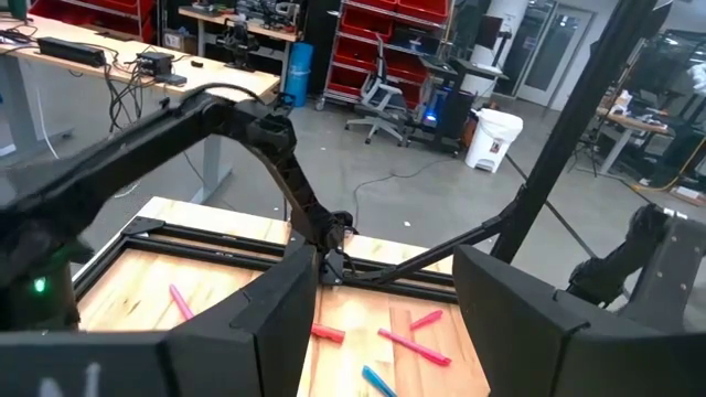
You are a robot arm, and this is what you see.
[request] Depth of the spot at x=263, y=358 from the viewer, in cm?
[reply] approximately 6 cm
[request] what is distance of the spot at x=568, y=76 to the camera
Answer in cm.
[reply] approximately 534 cm
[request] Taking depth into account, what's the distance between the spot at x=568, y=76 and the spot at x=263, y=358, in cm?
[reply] approximately 648 cm
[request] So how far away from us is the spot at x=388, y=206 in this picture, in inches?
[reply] approximately 111 in
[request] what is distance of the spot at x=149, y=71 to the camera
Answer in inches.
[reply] approximately 70 in
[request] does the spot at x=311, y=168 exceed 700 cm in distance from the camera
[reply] no
